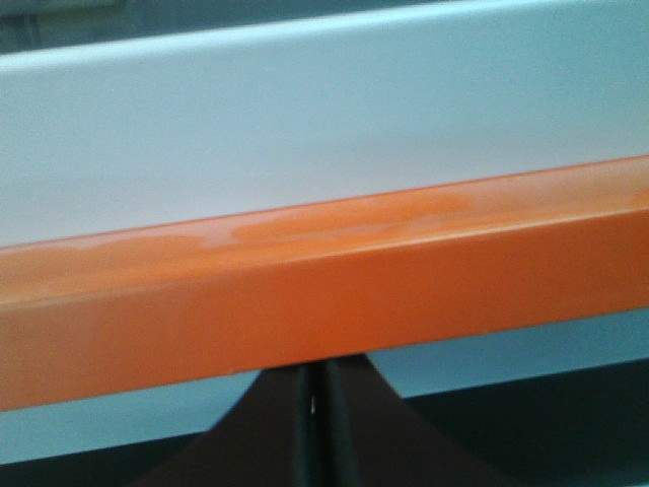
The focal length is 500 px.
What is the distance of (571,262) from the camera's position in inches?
3.70

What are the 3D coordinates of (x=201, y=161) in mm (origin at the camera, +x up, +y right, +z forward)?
(15, -26, 116)

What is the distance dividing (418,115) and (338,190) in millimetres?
26

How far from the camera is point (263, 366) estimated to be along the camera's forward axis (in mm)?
93

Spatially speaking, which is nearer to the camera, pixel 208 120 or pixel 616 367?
pixel 208 120

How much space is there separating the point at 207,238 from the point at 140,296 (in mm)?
22

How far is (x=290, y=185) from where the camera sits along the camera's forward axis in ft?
0.388

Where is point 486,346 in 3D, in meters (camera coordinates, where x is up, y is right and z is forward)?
(-0.046, 0.066, 0.189)

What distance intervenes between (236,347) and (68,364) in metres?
0.031

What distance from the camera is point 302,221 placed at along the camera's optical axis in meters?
0.114

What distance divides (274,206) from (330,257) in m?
0.031

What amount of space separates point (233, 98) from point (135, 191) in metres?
0.032

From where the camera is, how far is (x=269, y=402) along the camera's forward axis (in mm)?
79

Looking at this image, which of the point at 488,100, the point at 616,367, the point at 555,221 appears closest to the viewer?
the point at 555,221

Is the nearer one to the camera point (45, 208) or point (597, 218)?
point (597, 218)

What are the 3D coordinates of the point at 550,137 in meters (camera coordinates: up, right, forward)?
(0.021, 0.057, 0.120)

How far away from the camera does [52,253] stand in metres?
0.112

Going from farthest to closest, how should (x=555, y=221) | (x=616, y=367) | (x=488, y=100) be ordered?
(x=616, y=367) > (x=488, y=100) > (x=555, y=221)

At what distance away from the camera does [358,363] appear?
0.091 m

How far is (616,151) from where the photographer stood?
0.122m

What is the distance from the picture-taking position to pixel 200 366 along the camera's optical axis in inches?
3.67

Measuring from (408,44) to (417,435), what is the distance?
0.261 feet
